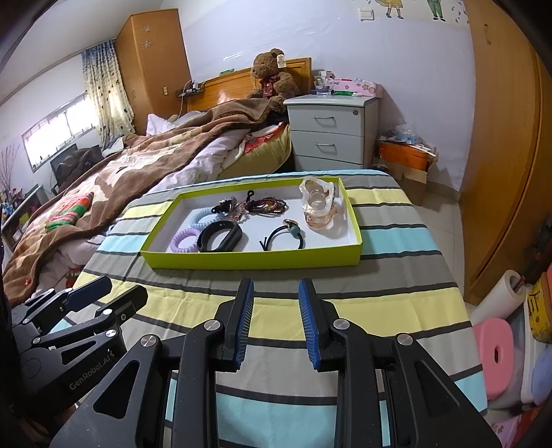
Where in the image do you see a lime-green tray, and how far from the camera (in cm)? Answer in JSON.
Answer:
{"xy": [242, 264], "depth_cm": 23.2}

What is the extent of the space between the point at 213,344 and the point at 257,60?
54.82 inches

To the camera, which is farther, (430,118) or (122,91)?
(122,91)

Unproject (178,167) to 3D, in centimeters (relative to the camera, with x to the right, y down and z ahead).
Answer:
(-37.6, -25.2, 74.8)

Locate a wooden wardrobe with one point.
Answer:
[500, 155]

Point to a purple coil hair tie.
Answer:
[185,240]

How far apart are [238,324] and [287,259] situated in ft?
0.474

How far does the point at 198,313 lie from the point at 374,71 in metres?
1.422

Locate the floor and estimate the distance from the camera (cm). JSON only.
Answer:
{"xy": [440, 222], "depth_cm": 91.5}

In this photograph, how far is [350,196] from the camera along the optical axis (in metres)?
0.324

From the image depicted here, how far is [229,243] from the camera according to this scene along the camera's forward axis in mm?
258

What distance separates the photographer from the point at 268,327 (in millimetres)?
185

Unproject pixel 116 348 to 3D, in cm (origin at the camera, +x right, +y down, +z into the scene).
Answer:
(-8.6, 6.4, 7.8)

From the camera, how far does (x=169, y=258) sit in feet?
0.787

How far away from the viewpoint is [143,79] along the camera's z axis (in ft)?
4.536

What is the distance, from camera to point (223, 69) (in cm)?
148.5

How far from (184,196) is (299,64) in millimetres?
1276

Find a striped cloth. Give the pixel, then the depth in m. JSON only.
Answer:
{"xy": [397, 296], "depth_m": 0.182}

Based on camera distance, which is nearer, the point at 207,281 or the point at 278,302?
the point at 278,302

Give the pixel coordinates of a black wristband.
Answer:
(221,236)

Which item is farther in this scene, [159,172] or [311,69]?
[311,69]

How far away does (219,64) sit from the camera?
57.80 inches

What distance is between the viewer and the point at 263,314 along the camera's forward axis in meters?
0.196
